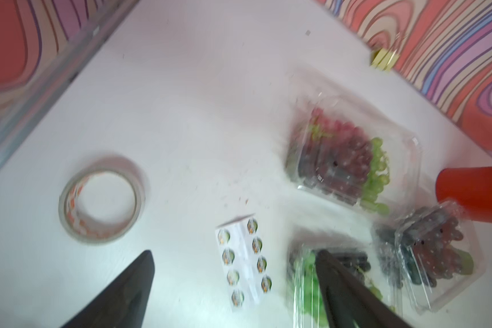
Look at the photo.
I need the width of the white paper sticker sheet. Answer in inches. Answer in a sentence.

I'd say 2.7 inches.

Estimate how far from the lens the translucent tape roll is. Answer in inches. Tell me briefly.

Close to 9.8 inches.

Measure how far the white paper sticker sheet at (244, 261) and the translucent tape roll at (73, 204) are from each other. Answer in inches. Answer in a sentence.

I get 9.8 inches.

